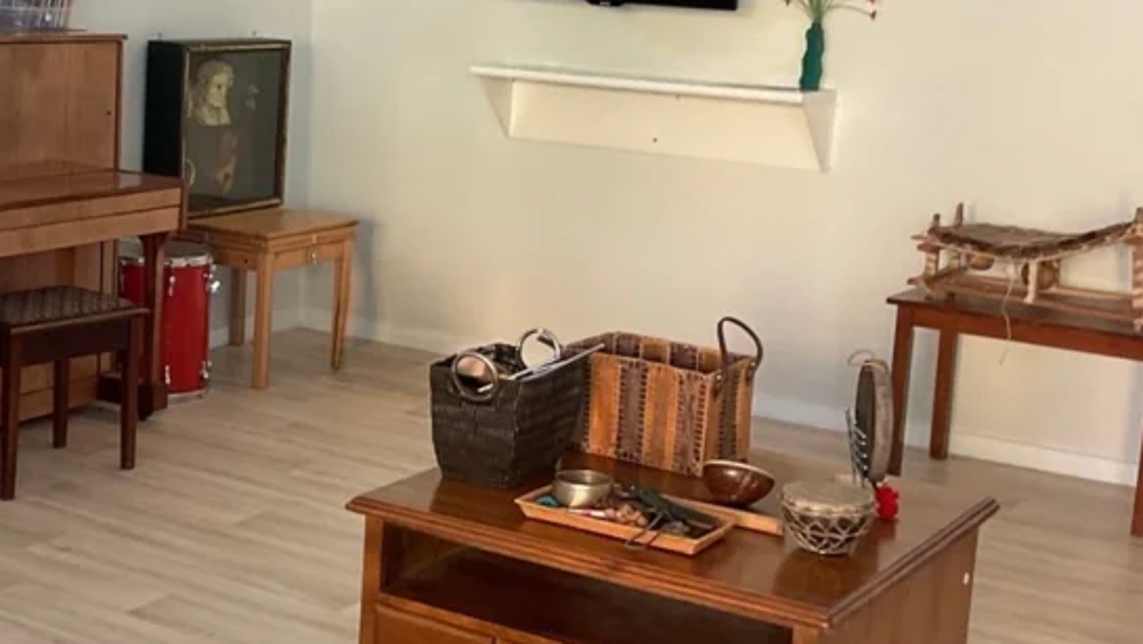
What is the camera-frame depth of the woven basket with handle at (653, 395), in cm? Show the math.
Edges: (567, 349), (764, 349)
True size across the line of sight: about 36.6 cm
Size in the image = 764 - 567 = 197 px
Focal length: about 1960 px
Depth = focal length * true size / size in the image = 1960 * 36.6 / 197 = 364.1 cm
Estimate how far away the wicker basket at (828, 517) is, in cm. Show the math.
Edges: (779, 517), (876, 517)
True size across the line of sight: about 15.8 cm
Size in the image = 876 - 779 = 97 px
Depth = focal length * true size / size in the image = 1960 * 15.8 / 97 = 319.3 cm
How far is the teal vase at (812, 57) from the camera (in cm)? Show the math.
Edges: (818, 21), (808, 92)
True size across the line of sight: about 21.3 cm
Size in the image = sqrt((818 - 808)^2 + (92 - 21)^2) = 72 px
Depth = focal length * true size / size in the image = 1960 * 21.3 / 72 = 579.8 cm
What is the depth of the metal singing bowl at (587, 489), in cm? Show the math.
Edges: (551, 488), (615, 488)
True size across the line of sight: about 11.1 cm
Size in the image = 615 - 551 = 64 px
Depth = focal length * true size / size in the image = 1960 * 11.1 / 64 = 339.9 cm
